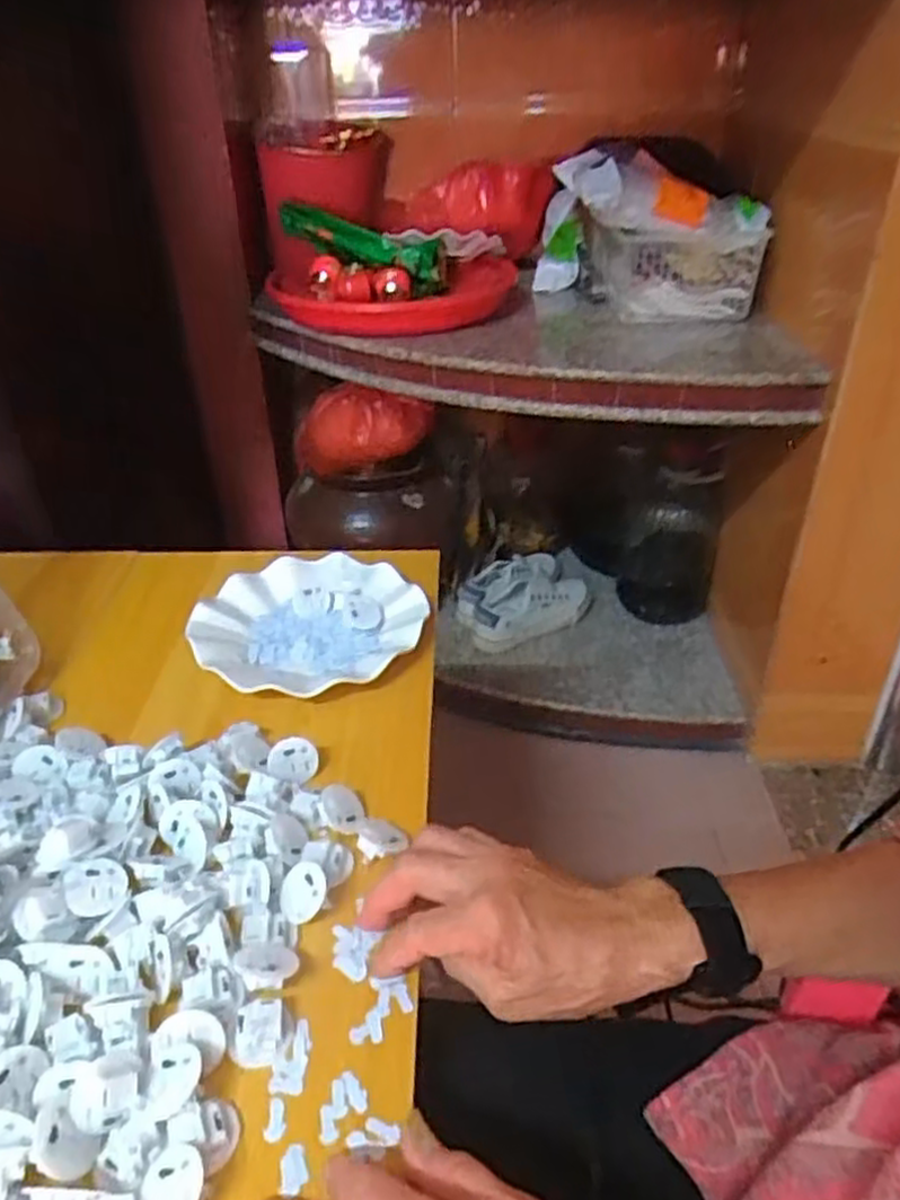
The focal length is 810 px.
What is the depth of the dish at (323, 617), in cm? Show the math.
Edges: (185, 633), (430, 617)
Real size ≈ 20.3 cm
Size in the image = sqrt((430 - 185)^2 + (633 - 617)^2) = 246 px
Distance = focal length * real size / size in the image = 810 * 20.3 / 246 = 66.8 cm
